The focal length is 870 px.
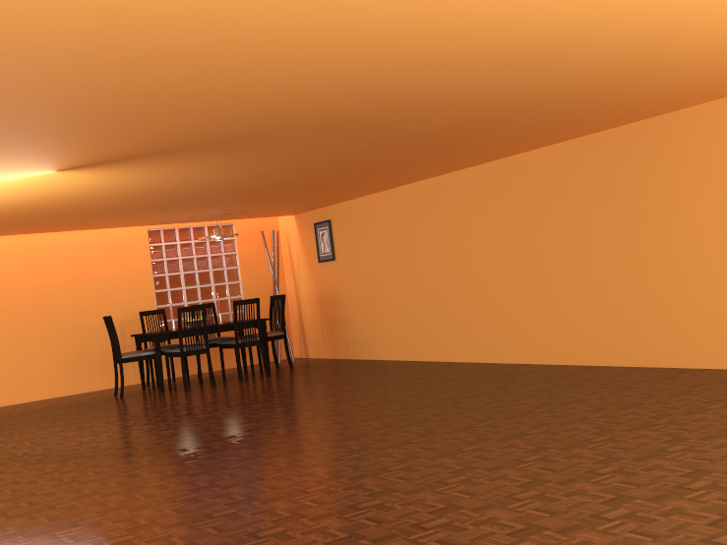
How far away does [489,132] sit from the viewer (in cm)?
572

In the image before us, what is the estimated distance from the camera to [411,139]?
221 inches

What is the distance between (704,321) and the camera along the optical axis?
226 inches

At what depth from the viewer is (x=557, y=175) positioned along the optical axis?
6737mm

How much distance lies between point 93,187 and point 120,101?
8.38 feet

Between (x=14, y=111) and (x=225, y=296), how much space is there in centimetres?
681

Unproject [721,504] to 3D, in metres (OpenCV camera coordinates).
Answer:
(1.15, 0.74, 2.80)

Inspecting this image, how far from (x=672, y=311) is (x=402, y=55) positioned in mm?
3366

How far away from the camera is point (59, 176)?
5.41m

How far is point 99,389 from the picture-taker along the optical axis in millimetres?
9470

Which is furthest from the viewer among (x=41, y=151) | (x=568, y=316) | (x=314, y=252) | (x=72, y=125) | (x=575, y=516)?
(x=314, y=252)

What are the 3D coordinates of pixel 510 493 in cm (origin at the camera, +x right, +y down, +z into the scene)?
(54, 82, 324)

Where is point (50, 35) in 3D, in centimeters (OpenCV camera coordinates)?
(-97, -73, 269)

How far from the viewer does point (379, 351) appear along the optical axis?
29.9ft

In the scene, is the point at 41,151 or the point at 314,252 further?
the point at 314,252

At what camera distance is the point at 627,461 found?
351 centimetres

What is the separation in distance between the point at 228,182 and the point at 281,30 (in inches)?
150

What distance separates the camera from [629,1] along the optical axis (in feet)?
10.1

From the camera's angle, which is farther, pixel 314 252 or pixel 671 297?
pixel 314 252

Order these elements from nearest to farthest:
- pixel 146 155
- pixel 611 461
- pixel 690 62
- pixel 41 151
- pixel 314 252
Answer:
pixel 611 461 → pixel 690 62 → pixel 41 151 → pixel 146 155 → pixel 314 252

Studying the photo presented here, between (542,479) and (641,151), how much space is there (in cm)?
336

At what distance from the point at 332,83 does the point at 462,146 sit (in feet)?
8.47

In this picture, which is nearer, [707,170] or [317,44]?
[317,44]
